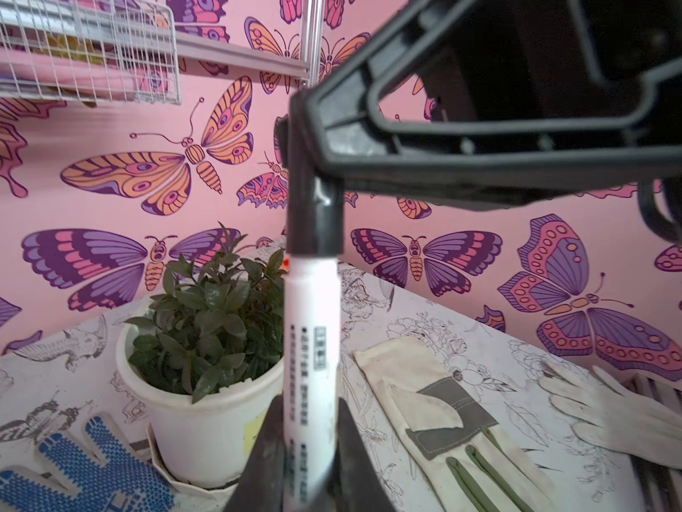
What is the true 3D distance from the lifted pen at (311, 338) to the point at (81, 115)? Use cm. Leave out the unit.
50.2

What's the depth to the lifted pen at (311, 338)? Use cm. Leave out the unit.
6.6

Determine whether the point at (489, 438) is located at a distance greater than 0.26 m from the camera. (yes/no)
Yes.

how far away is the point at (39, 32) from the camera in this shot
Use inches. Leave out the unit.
10.9

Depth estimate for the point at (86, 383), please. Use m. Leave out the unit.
0.338

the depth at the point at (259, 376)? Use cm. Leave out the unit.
24.7

